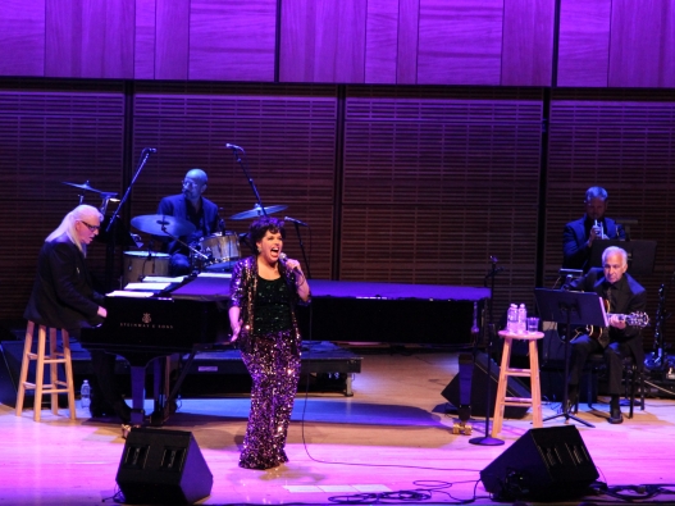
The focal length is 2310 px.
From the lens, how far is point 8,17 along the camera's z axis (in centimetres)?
1917

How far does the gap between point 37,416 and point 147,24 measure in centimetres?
589

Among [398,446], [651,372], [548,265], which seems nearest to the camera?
[398,446]

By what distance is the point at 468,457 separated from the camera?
12.9m

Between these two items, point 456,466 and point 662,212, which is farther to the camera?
point 662,212

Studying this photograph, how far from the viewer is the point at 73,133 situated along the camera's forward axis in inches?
774

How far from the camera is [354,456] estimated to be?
12.8 metres

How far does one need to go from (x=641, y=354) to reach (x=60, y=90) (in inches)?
245

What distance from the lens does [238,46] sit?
19689 mm

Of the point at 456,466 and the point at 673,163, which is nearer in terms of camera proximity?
the point at 456,466

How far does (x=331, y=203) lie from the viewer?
20.4 m

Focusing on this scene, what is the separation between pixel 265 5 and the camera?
19.7 m

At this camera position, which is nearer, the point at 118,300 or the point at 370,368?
the point at 118,300

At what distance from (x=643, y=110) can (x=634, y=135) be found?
0.77 ft

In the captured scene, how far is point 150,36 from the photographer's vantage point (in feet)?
63.9

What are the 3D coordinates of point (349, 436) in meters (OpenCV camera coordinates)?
(0.07, 1.10, 13.91)

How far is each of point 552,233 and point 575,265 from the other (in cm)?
166

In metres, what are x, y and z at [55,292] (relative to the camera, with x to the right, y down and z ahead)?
(-1.71, 0.24, 14.03)

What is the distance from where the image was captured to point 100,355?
1407cm

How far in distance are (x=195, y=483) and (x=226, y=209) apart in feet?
32.3

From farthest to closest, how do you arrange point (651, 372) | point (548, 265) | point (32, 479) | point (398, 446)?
point (548, 265), point (651, 372), point (398, 446), point (32, 479)

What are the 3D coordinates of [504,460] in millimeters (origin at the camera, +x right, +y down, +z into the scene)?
(779, 971, 10834)

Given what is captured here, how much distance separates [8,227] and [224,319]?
267 inches
